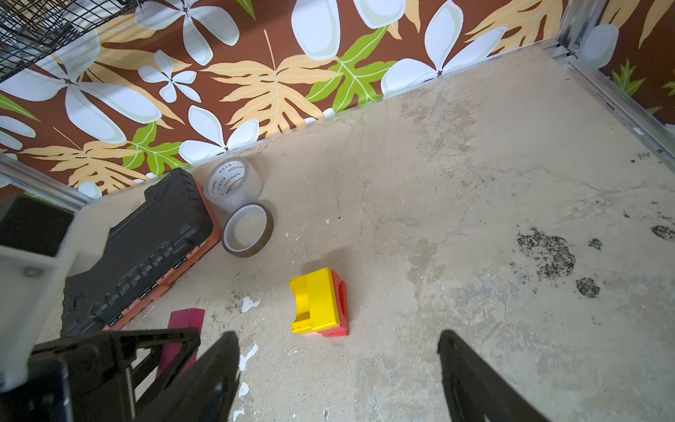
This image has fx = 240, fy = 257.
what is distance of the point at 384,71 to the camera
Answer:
Seen from the camera, the point at 384,71 lies at a depth of 46.7 cm.
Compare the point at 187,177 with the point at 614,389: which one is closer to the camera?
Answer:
The point at 187,177 and the point at 614,389 differ in depth, and the closer of them is the point at 614,389.
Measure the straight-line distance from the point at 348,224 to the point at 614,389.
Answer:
The actual distance between the point at 348,224 and the point at 614,389 is close to 30.0 cm.
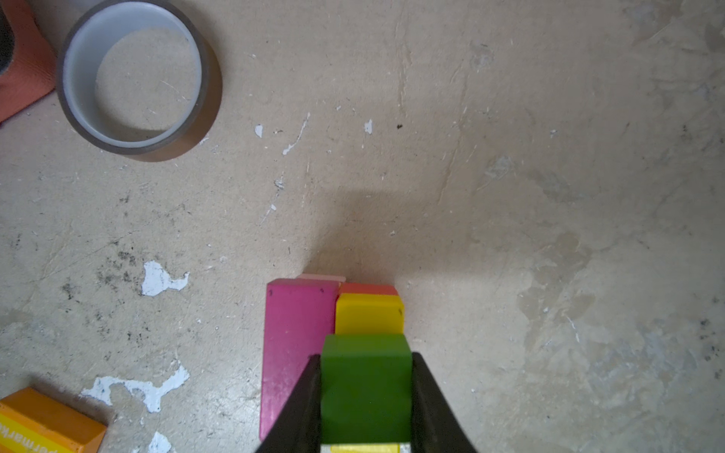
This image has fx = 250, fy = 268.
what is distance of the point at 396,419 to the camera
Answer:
Seen from the camera, the point at 396,419 lies at a depth of 8.2 cm.
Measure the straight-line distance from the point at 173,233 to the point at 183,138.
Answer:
The actual distance between the point at 173,233 and the point at 183,138 is close to 5.7 cm.
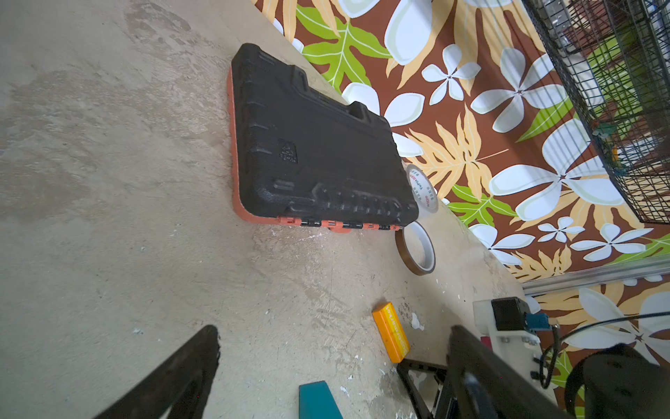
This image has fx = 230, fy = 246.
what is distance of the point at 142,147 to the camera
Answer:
Seen from the camera, the point at 142,147 lies at a depth of 20.4 cm.
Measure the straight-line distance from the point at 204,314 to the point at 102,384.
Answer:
The actual distance between the point at 204,314 and the point at 102,384 is close to 6.1 cm.
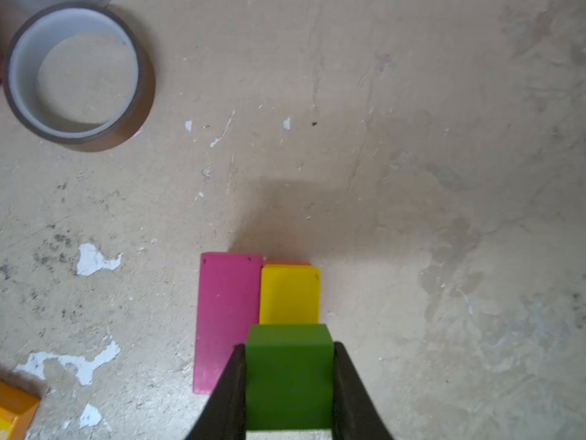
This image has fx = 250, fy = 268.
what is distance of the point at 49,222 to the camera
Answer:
Seen from the camera, the point at 49,222 lies at a depth of 16.7 cm.
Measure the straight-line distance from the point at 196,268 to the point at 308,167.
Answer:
The actual distance between the point at 196,268 and the point at 308,167 is close to 10.5 cm.
